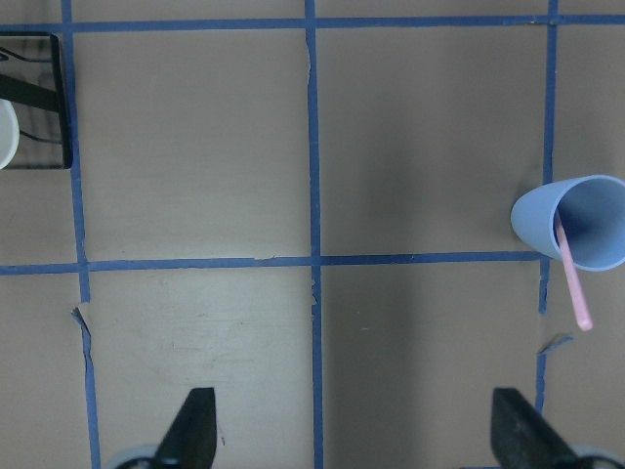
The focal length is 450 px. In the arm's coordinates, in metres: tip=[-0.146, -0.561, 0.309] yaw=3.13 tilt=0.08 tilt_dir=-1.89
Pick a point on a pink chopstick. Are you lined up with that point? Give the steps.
Pink chopstick: at (582, 315)
Going straight down, the gripper lands at: (322, 279)
Gap right in the image ≈ 0.205 m
Gap up in the image ≈ -0.018 m
Image right, in the arm's axes = (cos(yaw), sin(yaw)) = (cos(3.13), sin(3.13)) = (-1.000, 0.012)
Image up, in the arm's axes = (-sin(yaw), cos(yaw)) = (-0.012, -1.000)
Move = gap right * image right + gap up * image up = 0.205 * (-1.000, 0.012) + (-0.018) * (-0.012, -1.000) = (-0.205, 0.020) m
Target = tip + move = (-0.146, -0.561) + (-0.205, 0.020) = (-0.351, -0.541) m
Length of the move = sqrt((-0.205)^2 + 0.020^2) = 0.206 m
Lined up (within 0.02 m)? 0.206 >= 0.02, so no
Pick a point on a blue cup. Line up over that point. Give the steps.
Blue cup: at (589, 202)
Going straight down, the gripper lands at: (322, 279)
Gap right in the image ≈ 0.255 m
Gap up in the image ≈ 0.074 m
Image right, in the arm's axes = (cos(yaw), sin(yaw)) = (cos(3.13), sin(3.13)) = (-1.000, 0.012)
Image up, in the arm's axes = (-sin(yaw), cos(yaw)) = (-0.012, -1.000)
Move = gap right * image right + gap up * image up = 0.255 * (-1.000, 0.012) + 0.074 * (-0.012, -1.000) = (-0.256, -0.071) m
Target = tip + move = (-0.146, -0.561) + (-0.256, -0.071) = (-0.402, -0.632) m
Length of the move = sqrt((-0.256)^2 + (-0.071)^2) = 0.266 m
Already lined up (within 0.02 m)? 0.266 >= 0.02, so no
